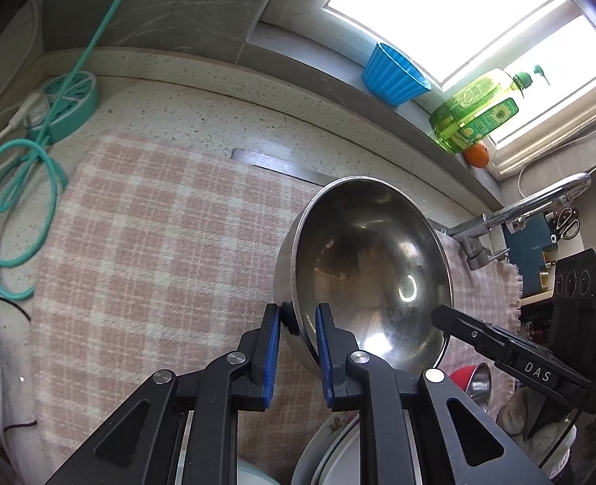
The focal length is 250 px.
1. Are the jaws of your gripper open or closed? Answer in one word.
Open
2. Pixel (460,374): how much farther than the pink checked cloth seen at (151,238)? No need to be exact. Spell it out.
Three inches.
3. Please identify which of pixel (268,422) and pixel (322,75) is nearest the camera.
Pixel (268,422).
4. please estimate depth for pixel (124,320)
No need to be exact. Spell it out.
Five inches.
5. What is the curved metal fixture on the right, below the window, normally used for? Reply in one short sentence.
It is a tap, used for running water into a sink.
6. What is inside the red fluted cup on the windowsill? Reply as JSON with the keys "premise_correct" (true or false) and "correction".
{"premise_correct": false, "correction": "The fluted cup on the windowsill is blue, not red."}
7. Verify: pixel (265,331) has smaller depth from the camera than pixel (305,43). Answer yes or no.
Yes.
